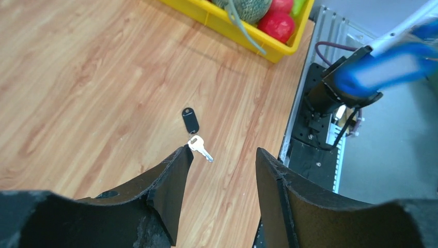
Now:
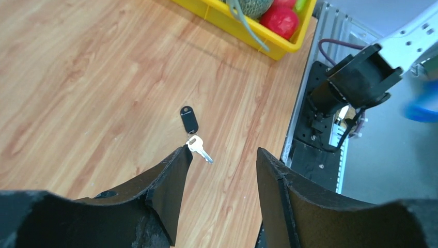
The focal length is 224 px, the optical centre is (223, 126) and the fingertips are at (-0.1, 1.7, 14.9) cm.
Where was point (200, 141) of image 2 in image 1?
[201, 141]
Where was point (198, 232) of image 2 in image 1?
[199, 226]
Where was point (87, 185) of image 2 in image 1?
[95, 182]
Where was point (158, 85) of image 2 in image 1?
[161, 88]
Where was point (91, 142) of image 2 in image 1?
[99, 142]
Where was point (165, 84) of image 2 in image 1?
[167, 88]
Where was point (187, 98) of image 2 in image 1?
[188, 100]
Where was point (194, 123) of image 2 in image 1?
[195, 123]
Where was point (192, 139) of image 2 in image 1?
[193, 139]
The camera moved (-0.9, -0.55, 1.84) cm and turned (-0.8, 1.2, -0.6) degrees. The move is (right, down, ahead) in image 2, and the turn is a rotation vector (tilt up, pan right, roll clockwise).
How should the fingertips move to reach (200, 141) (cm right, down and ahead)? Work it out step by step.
Same point in image 1: (201, 141)
Lens distortion: small
Corrected for the turn = (201, 141) rotated by (0.8, -1.2, 0.6) degrees = (196, 138)
Disparity in x = 196 - 200 = -4 px, too small to triangulate
Depth by eye ≈ 36.4 cm
Right of the camera ≈ -3.6 cm
Down from the camera ≈ 2.5 cm
From the fingertips = (right, down, depth) - fingertips = (-3.6, 2.5, 36.4) - (-0.1, 1.7, 14.9) = (-3.5, 0.8, 21.5) cm
Is that point where the fingertips would close? no
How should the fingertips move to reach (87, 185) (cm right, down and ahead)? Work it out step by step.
Same point in image 1: (95, 182)
Lens distortion: small
Corrected for the turn = (95, 182) rotated by (0.8, -1.2, 0.6) degrees = (89, 178)
Disparity in y = 178 - 185 = -7 px, too small to triangulate
Depth by eye ≈ 29.9 cm
Right of the camera ≈ -18.3 cm
Down from the camera ≈ 8.0 cm
From the fingertips = (right, down, depth) - fingertips = (-18.3, 8.0, 29.9) - (-0.1, 1.7, 14.9) = (-18.2, 6.3, 15.0) cm
Is that point where the fingertips would close? no
